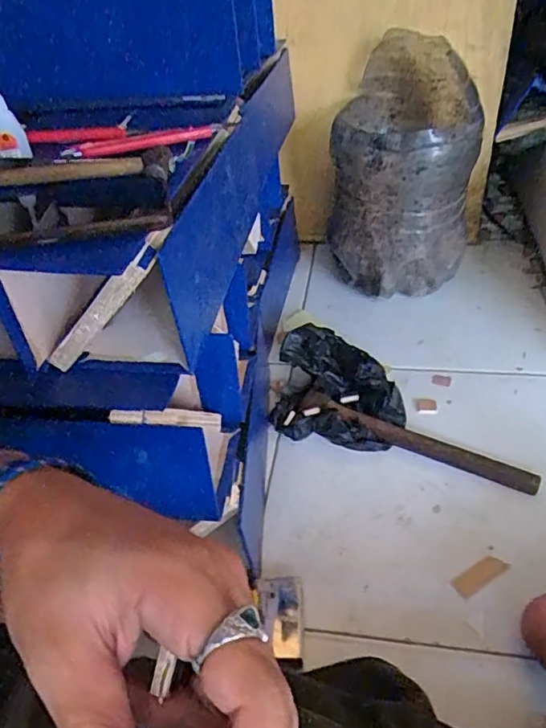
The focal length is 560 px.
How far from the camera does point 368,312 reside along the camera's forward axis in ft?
3.025

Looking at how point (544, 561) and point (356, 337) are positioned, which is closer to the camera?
point (544, 561)

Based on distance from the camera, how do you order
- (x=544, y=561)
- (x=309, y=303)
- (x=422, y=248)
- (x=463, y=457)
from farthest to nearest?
(x=309, y=303) > (x=422, y=248) > (x=463, y=457) > (x=544, y=561)

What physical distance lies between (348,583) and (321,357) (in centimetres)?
30.0

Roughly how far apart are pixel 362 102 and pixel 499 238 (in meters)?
0.369

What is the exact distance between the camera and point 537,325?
877 millimetres

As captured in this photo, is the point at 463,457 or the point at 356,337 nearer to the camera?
the point at 463,457

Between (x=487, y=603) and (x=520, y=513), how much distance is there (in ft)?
0.388

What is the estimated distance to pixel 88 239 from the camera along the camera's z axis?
1.313ft

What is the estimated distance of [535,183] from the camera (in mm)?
988

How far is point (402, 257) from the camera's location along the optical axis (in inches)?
33.37

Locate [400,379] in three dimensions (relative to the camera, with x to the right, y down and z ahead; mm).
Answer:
(182, 22, 807)

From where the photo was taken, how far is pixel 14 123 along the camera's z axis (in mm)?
511

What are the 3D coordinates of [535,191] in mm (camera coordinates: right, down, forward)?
(463, -303, 993)

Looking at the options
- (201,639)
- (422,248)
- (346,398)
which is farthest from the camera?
(422,248)

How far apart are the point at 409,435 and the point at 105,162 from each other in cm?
46.6

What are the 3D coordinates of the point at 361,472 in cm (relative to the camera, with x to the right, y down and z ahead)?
(10.8, 13.2, 68.7)

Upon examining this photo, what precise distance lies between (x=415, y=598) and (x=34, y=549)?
46.5 cm

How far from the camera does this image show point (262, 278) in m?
0.839

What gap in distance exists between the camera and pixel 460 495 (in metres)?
0.643

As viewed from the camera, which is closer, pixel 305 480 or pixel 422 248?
pixel 305 480

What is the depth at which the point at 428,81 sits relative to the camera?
0.890m

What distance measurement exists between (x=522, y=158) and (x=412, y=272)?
0.343 meters
